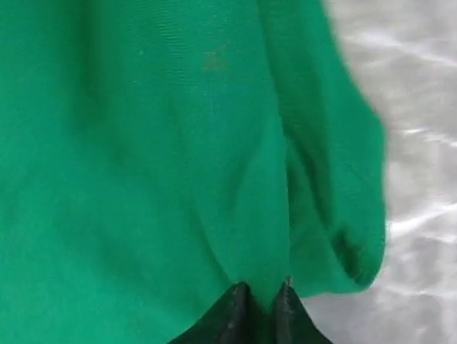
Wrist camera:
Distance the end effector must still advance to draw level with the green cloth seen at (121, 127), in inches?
Close to 2.3 inches.

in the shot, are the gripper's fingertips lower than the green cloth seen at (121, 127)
Yes.

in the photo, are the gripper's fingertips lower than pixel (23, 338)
No.

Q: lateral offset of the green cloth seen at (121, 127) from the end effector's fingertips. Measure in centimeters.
5.0 centimeters to the left.

